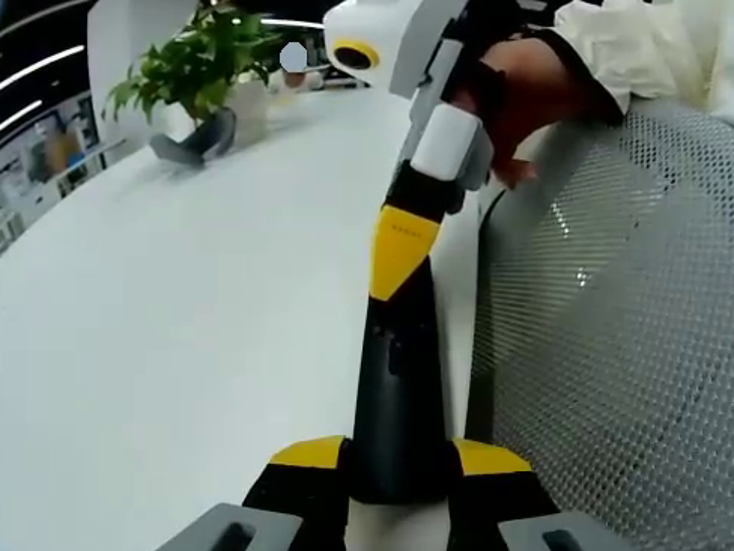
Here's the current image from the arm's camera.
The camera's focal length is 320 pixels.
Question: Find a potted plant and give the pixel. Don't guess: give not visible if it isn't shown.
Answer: (199,66)

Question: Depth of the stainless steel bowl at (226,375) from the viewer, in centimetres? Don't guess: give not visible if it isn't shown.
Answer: not visible

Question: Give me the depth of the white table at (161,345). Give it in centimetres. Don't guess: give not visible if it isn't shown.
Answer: 17.1

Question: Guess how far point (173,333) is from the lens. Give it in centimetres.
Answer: 17.9

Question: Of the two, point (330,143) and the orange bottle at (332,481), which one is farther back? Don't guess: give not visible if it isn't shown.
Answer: not visible

